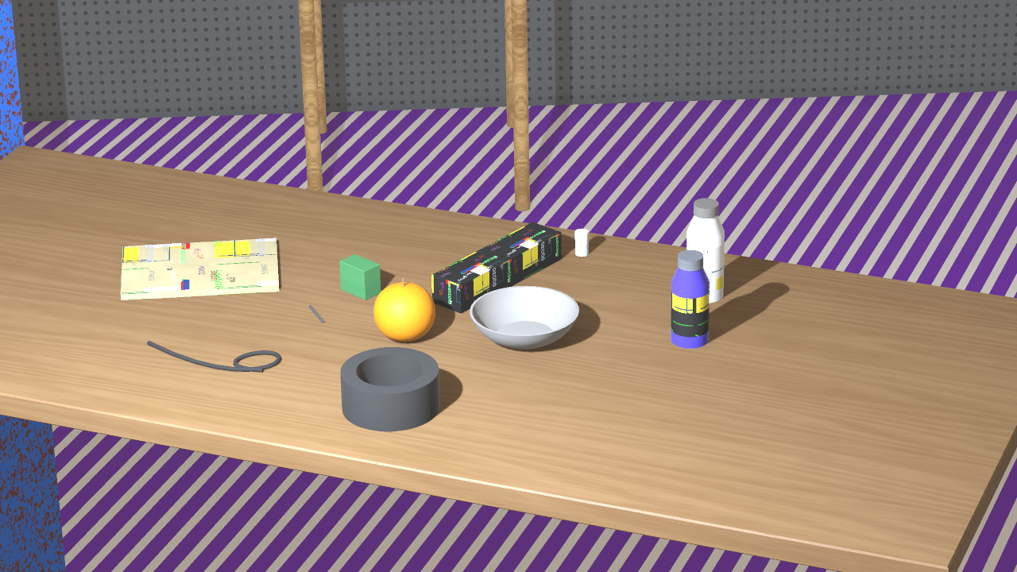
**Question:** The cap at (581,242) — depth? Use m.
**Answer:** 3.83 meters.

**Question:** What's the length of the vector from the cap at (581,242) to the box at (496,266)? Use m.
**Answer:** 0.15 meters.

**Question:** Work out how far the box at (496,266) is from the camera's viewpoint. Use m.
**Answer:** 3.73 meters.

